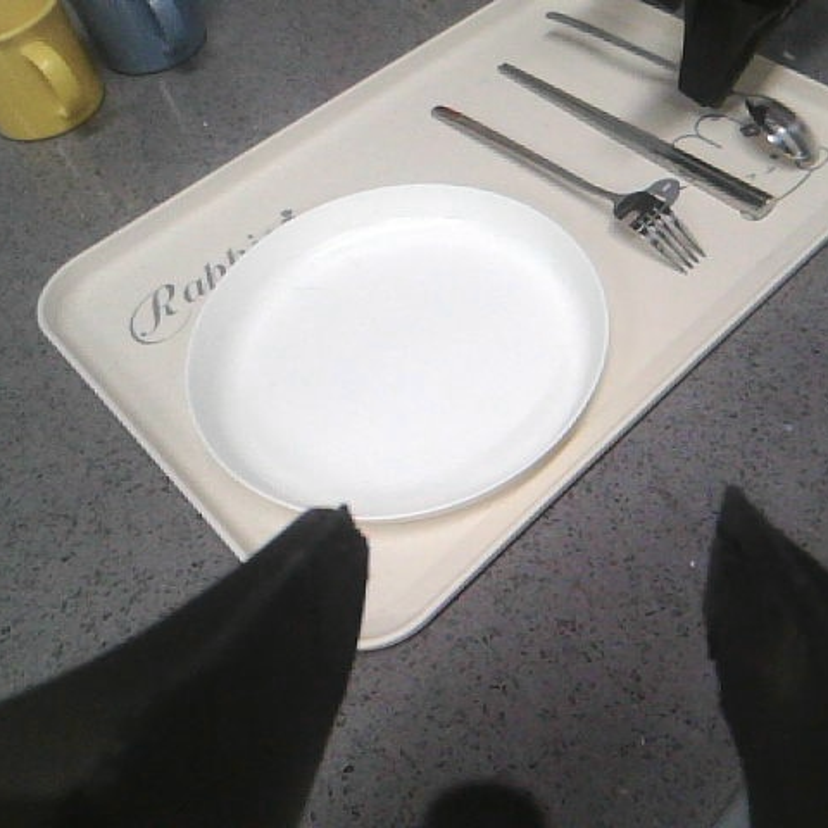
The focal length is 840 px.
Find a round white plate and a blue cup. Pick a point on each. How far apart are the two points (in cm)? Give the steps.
Round white plate: pixel (394, 354), depth ≈ 38.2 cm
Blue cup: pixel (142, 35), depth ≈ 50.8 cm
Offset across the image ≈ 25.7 cm
Depth offset = 50.8 − 38.2 = 12.6 cm
Straight-line distance = √(offset across the image² + depth offset²) = √(25.7² + 12.6²) = 28.6 cm
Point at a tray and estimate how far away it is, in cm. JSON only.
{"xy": [123, 302], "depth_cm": 41.6}
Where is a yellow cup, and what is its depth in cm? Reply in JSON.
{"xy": [42, 85], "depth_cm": 47.0}
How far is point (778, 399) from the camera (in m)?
0.360
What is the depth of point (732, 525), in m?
0.111
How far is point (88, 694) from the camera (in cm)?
7.1
